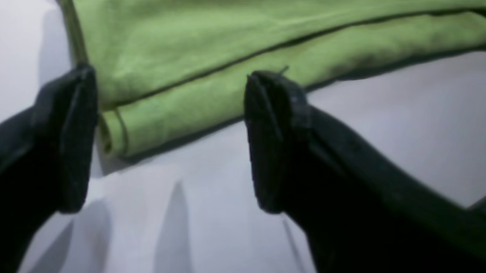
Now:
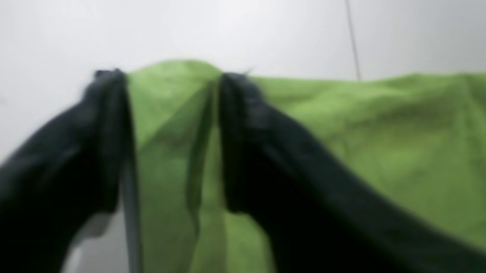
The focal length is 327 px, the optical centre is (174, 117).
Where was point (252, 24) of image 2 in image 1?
out of view
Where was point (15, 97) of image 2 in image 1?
out of view
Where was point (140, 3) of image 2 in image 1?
out of view
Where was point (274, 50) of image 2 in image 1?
out of view
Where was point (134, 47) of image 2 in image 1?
out of view
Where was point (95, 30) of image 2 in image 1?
out of view
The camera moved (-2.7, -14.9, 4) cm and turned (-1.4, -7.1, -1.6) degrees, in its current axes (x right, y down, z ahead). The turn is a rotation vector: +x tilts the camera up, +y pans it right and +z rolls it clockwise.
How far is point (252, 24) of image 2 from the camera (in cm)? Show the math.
Match in image 1: out of view, so can't triangulate
Depth by eye ≈ 13.5 cm
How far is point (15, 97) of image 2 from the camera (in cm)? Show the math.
Match in image 1: out of view, so can't triangulate
Depth by eye ≈ 10.9 cm
